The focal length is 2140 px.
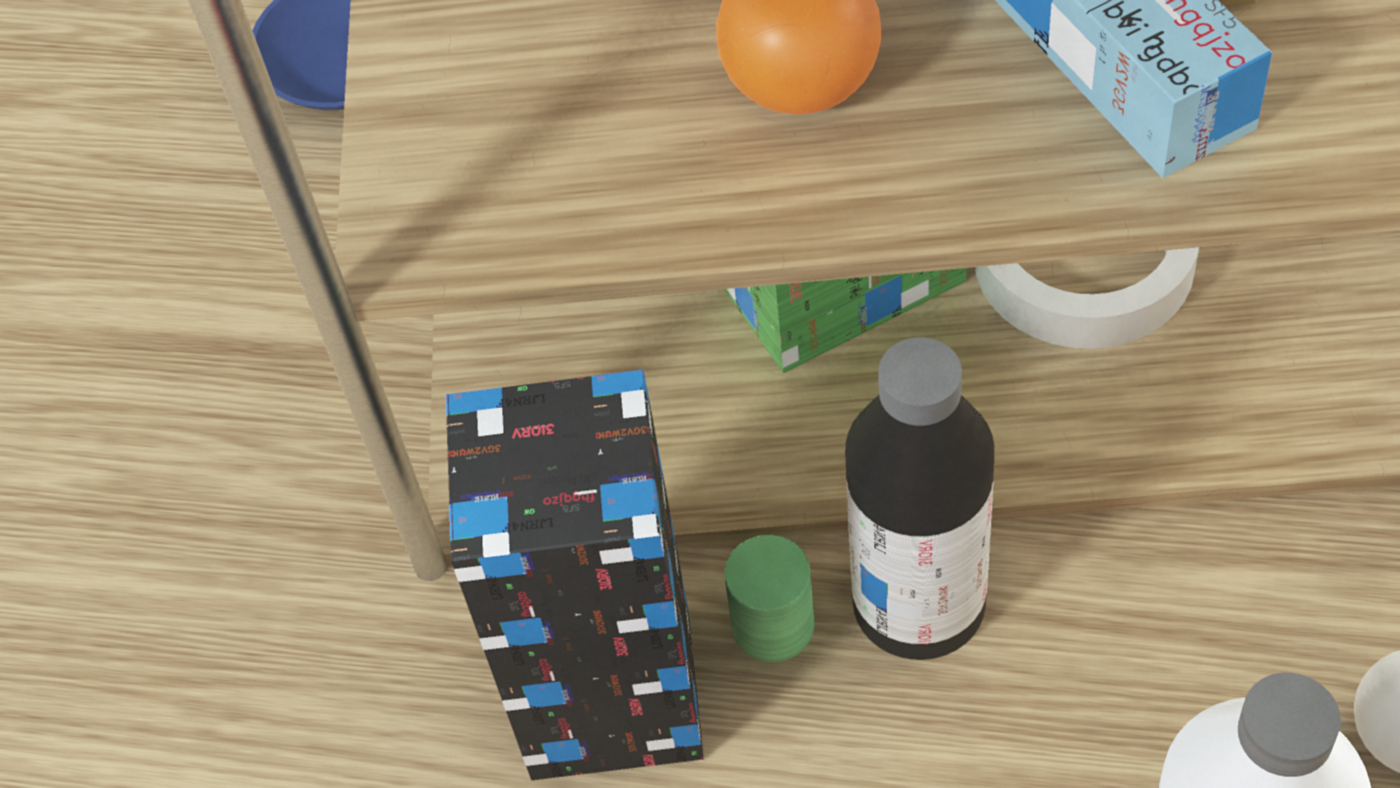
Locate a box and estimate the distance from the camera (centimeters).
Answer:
(574, 572), 74.5 centimeters

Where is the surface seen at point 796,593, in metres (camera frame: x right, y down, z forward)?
(0.039, 0.081, 0.869)

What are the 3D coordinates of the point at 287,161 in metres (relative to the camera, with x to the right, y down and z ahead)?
(-0.137, -0.077, 0.708)

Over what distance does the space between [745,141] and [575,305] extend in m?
0.216

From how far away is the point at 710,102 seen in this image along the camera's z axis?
32.49 inches

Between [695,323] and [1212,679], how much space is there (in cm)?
28.5

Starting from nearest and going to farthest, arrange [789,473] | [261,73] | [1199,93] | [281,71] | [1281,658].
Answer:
[261,73] → [1199,93] → [1281,658] → [789,473] → [281,71]

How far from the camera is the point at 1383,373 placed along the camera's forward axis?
949mm

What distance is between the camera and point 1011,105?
81.2cm

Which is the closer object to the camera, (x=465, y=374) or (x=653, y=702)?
(x=653, y=702)

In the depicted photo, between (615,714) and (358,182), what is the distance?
23.0 centimetres

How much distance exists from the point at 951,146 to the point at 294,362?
1.196 feet

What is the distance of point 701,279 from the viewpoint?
2.563 feet

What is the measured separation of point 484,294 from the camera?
0.783 m

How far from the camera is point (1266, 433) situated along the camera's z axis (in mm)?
937

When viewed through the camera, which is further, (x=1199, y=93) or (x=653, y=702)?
(x=653, y=702)

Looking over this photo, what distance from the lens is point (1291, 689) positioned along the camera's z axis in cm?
67.4

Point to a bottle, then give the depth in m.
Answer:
(919, 505), 0.798 m

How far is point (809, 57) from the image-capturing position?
77.6 cm
